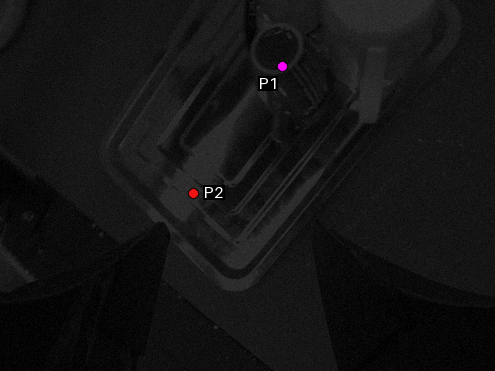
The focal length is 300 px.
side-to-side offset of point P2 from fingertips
left: 5.7 cm
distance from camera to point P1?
23.1 cm
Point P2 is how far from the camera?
34.6 cm
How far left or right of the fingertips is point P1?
right: 3.1 cm
